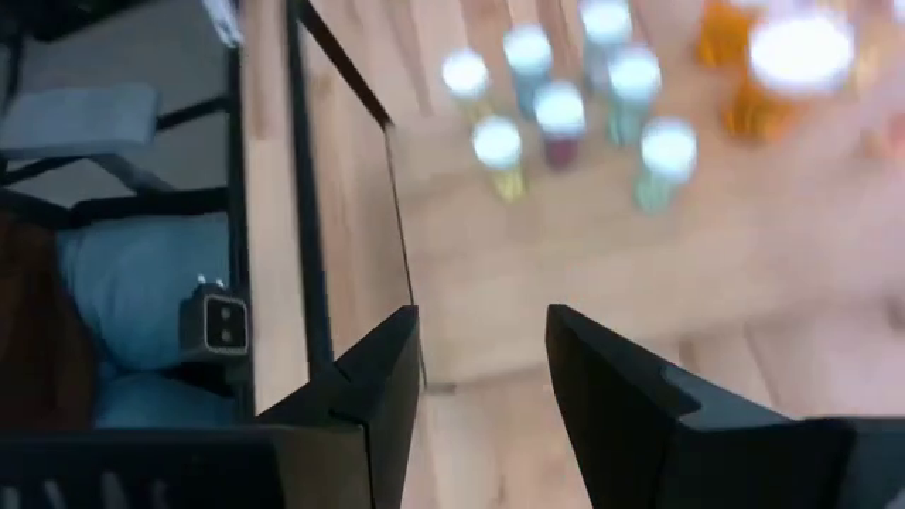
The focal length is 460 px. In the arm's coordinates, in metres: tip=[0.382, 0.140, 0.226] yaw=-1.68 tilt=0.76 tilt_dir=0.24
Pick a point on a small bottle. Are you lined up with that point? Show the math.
Small bottle: pixel (668, 139)
Going straight down, the gripper lands at: (560, 382)
Error right in the picture ≈ 0.069 m
Error up in the picture ≈ 0.115 m
Picture right, in the arm's axes = (cos(yaw), sin(yaw)) = (cos(-1.68), sin(-1.68)) = (-0.109, -0.994)
Picture up, in the arm's axes = (-sin(yaw), cos(yaw)) = (0.994, -0.109)
Move = error right × picture right + error up × picture up = 0.069 × (-0.109, -0.994) + 0.115 × (0.994, -0.109) = (0.107, -0.081) m
New position = tip + move = (0.382, 0.140) + (0.107, -0.081) = (0.489, 0.059) m
Distance to move = √(0.107² + (-0.081)²) = 0.134 m
Lined up (within 0.02 m)? 0.134 ≥ 0.02, so no
